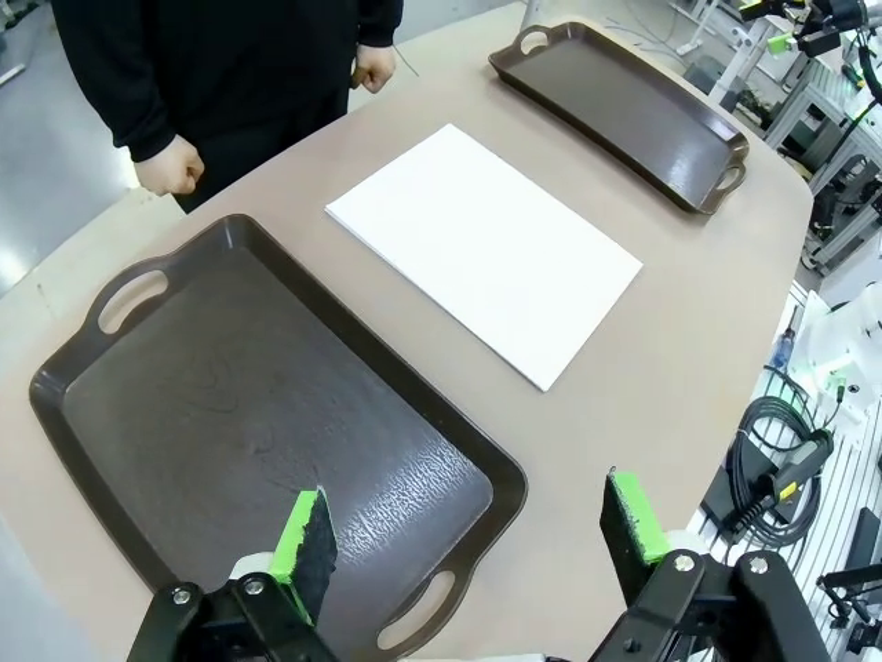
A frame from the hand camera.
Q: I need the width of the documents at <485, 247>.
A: Approx. 296 mm.
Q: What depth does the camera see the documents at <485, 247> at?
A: Approx. 528 mm.
